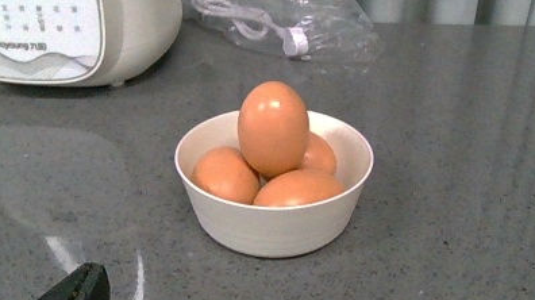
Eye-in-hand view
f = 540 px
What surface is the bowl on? It is on a dark grey, speckled countertop.
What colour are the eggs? Brownish orange
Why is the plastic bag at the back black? The plastic bag at the back is actually clear, not black.
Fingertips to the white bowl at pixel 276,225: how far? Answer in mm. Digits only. 180
